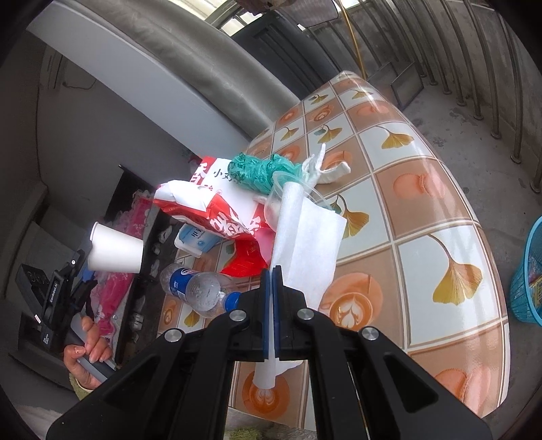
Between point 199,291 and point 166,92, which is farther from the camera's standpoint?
point 166,92

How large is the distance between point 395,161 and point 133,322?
2508 millimetres

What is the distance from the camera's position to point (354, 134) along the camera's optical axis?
0.986ft

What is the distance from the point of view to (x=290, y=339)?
67 mm

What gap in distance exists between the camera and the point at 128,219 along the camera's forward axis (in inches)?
84.15

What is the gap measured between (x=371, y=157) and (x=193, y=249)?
1.227 feet

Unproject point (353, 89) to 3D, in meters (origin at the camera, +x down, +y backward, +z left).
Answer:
(-0.314, -0.387, -0.195)

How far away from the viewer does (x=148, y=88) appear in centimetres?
77.4

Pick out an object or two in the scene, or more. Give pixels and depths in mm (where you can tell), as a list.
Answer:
- tabletop (440, 209): 154 mm
- tissue (305, 243)
- basket (528, 281)

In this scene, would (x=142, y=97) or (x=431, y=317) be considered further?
(x=142, y=97)

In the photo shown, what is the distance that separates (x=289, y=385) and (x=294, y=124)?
0.52m

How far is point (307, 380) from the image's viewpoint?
0.16 metres

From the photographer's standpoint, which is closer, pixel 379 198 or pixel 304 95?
pixel 379 198

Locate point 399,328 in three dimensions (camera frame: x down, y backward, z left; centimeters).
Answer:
(8.8, -13.4, -10.8)

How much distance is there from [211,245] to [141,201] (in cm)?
224.3

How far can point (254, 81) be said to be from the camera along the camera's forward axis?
76.3cm

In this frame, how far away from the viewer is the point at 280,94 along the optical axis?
2.606 ft

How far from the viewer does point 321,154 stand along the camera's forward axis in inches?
11.64
